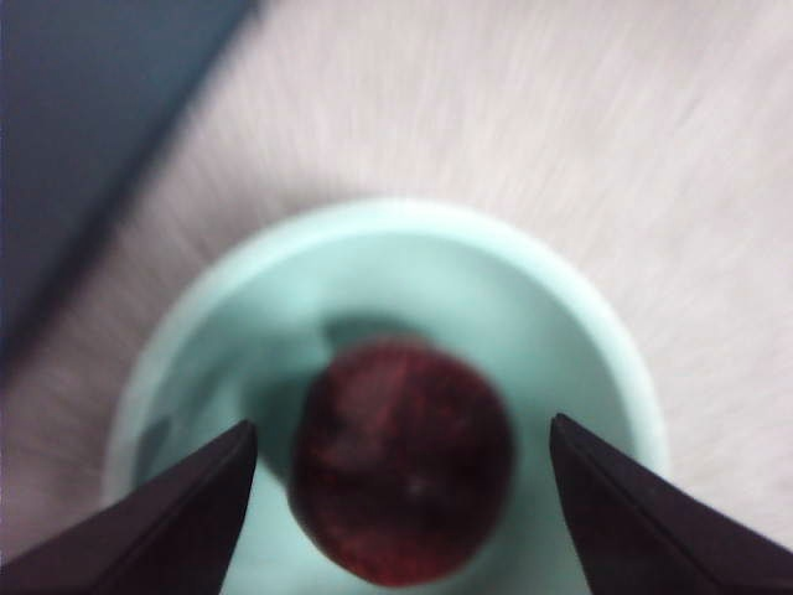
According to the wrist camera, the plum at (403, 458) sits relative to the claw's center line at 0.004m down.
